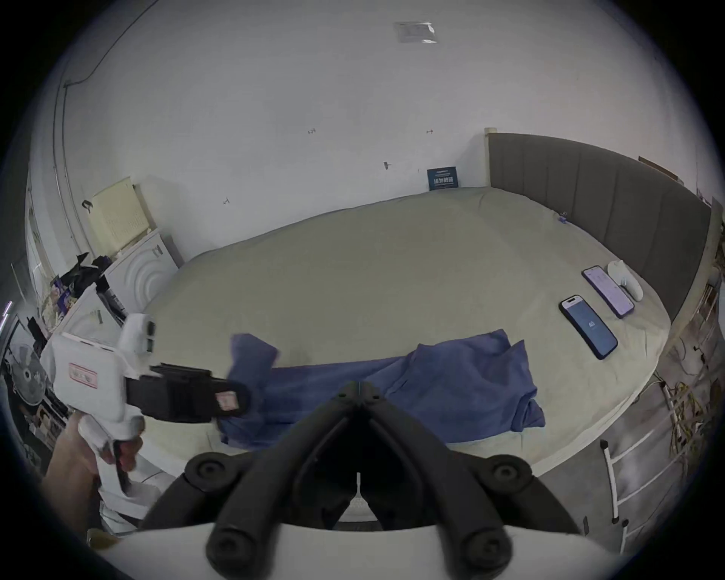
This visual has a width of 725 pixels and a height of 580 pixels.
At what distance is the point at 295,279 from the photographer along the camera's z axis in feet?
2.007

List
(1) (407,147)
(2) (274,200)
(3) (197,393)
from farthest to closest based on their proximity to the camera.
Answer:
(2) (274,200) > (1) (407,147) > (3) (197,393)

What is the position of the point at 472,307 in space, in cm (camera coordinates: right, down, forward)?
(20.9, 3.2, 37.4)

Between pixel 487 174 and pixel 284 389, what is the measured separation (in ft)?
4.559

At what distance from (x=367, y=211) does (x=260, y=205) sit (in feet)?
2.165

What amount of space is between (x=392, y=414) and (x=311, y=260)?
0.654 metres

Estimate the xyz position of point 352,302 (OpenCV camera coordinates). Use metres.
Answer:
(-0.021, 0.027, 0.468)

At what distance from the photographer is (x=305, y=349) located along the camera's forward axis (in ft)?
1.284

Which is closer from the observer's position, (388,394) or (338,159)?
(388,394)

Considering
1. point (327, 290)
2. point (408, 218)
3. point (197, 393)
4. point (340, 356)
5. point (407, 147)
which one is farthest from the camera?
point (407, 147)

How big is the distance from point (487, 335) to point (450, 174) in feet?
3.586

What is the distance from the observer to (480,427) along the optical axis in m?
0.191

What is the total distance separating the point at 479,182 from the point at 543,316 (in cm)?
107.4

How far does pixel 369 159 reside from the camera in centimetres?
100.8

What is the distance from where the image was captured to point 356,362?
1.105 feet

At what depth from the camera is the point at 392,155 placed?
0.993 meters

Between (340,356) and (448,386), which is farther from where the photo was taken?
(340,356)

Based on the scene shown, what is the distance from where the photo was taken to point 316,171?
1.031 meters

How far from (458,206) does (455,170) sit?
44.2 cm

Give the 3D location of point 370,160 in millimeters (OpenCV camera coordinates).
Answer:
(43, -693, 1008)

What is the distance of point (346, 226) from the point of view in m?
0.873

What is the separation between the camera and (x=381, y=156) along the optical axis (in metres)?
0.996
